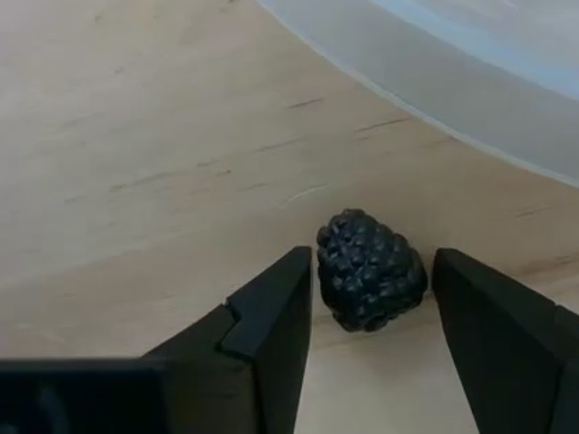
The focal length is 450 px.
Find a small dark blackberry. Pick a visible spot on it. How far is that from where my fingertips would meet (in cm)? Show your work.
Where the fingertips would meet: at (377, 266), depth ≈ 11.0 cm
Small dark blackberry: at (373, 276), depth ≈ 10.4 cm
Forward = object depth - fingertip depth = 10.4 - 11.0 = -0.6 cm
Right of the fingertips ≈ -0.1 cm
Down from the fingertips ≈ 0.1 cm
Straight-line distance = √(forward² + right² + down²) = √((-0.6)² + (-0.1)² + 0.1²) = 0.6 cm
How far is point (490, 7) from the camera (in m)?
0.098
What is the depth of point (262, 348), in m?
0.062
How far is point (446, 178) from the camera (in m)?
0.112
